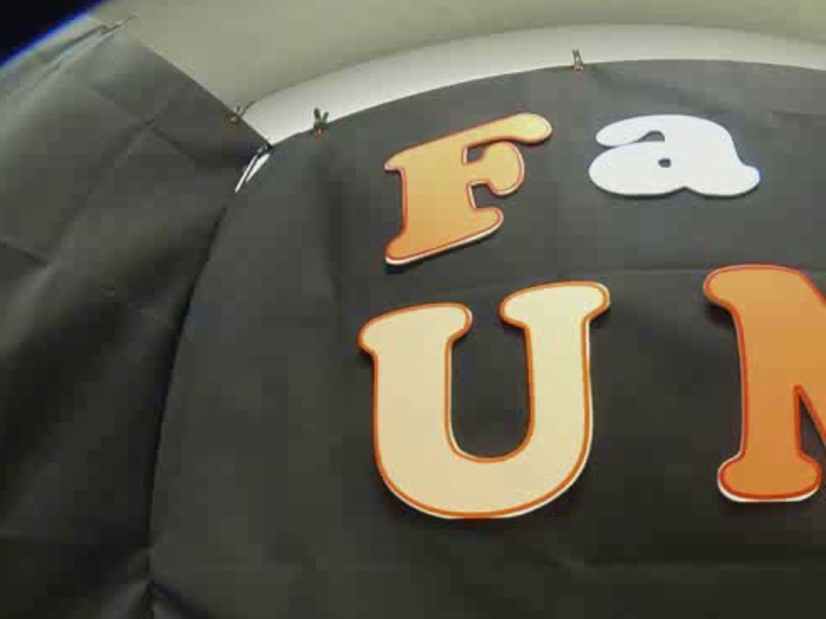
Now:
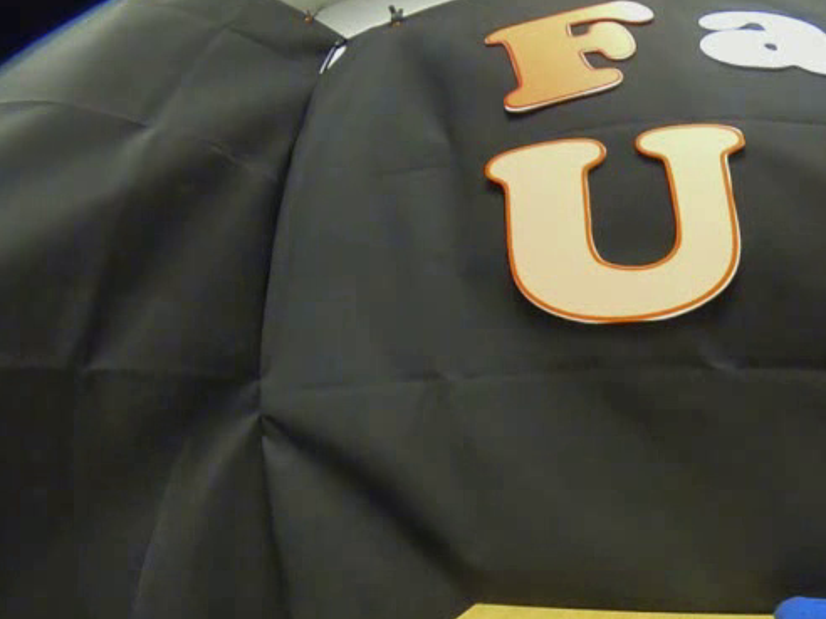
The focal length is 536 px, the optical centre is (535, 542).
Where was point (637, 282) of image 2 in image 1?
[490, 475]
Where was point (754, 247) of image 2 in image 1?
[608, 432]
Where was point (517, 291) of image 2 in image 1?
[381, 479]
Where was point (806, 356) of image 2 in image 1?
[656, 544]
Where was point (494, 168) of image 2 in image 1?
[366, 335]
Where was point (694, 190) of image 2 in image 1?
[551, 367]
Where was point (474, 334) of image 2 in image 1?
[339, 518]
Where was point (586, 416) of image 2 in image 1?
[441, 604]
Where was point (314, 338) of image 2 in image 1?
[199, 509]
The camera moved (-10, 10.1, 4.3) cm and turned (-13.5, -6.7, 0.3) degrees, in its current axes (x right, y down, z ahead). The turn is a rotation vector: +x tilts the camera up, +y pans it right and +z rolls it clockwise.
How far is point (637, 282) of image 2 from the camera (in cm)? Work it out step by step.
In image 1: (490, 475)
Lens distortion: too large to triangulate
Depth by eye ≈ 54.8 cm
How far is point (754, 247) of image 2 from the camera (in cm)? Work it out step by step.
In image 1: (608, 432)
Lens distortion: too large to triangulate
Depth by eye ≈ 48.4 cm
